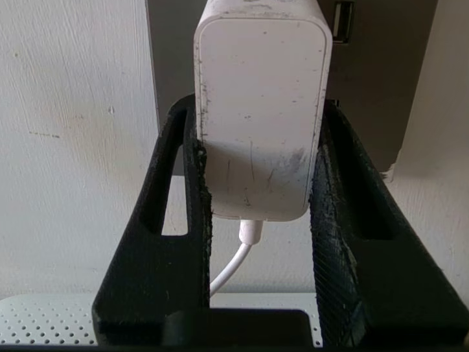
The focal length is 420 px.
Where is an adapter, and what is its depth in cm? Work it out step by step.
Position in the image: (262, 96)
Endpoints: (195, 94), (324, 94)
Size in the image = 324 − 195 = 129 px
Physical size ≈ 3.1 cm
Distance from the camera = focal length × physical size / size in the image = 420 × 3.1 / 129 = 10.1 cm
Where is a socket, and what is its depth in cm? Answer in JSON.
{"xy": [385, 50], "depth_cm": 13.8}
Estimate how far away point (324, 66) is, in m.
0.096
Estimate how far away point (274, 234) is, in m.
0.191
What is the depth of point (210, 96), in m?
0.103
